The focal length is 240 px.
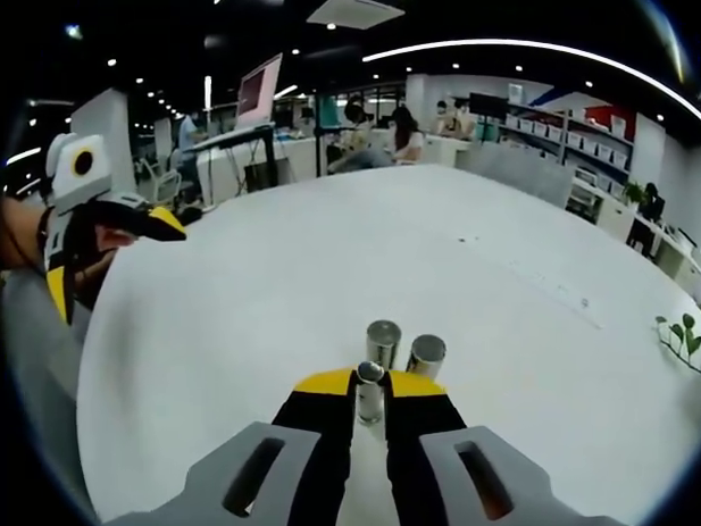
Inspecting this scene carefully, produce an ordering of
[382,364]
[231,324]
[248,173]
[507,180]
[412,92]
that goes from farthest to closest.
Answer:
[412,92] > [248,173] > [507,180] > [231,324] > [382,364]

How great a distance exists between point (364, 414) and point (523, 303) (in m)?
0.220

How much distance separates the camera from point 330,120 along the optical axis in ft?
5.217

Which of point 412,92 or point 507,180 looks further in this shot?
point 412,92

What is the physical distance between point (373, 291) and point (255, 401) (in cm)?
16.1

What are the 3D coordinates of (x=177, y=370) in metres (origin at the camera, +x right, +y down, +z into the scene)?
(-0.157, 0.096, 0.160)

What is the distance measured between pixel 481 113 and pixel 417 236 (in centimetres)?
375.1

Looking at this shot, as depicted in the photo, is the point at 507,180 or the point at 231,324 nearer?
the point at 231,324

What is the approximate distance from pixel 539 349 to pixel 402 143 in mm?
2258

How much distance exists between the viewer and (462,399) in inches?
5.72

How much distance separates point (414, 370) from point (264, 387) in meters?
0.115

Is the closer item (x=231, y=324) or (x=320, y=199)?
(x=231, y=324)

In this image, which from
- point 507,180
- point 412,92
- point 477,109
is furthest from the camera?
point 412,92

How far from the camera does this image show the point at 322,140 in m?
1.762

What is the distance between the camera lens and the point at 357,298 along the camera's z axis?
0.247 metres

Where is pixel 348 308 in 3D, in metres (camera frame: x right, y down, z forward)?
(-0.002, 0.045, 0.235)

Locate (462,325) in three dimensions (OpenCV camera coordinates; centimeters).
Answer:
(10.8, 6.0, 20.9)

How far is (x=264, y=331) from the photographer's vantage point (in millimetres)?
209

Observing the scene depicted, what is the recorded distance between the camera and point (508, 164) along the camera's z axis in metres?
0.754

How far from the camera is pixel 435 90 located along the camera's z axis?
4.394 meters

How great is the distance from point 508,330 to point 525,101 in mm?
5544

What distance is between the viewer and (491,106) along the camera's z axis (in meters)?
2.599

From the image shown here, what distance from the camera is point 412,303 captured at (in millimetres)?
238
